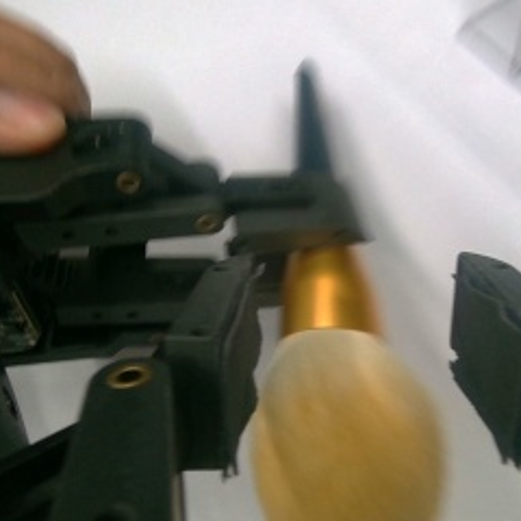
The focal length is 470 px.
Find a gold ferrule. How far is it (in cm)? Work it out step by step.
Position in the image: (328, 298)
Opposite edges: (282, 291), (369, 289)
Size in the image = √((369 − 282)² + (291 − 289)²) = 87 px
Physical size ≈ 2.4 cm
Depth = focal length × physical size ÷ size in the image = 470 × 2.4 ÷ 87 = 13.0 cm
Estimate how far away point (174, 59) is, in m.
0.264
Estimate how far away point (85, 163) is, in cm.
11.1
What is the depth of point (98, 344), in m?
0.152
